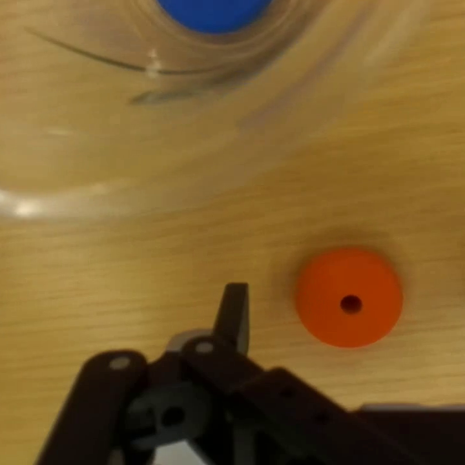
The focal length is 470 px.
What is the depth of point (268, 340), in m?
0.184
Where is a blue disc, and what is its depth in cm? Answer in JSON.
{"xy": [217, 21], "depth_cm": 13.8}
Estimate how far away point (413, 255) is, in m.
0.167
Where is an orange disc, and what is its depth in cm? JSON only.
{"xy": [350, 291], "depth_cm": 16.5}
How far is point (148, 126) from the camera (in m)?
0.157
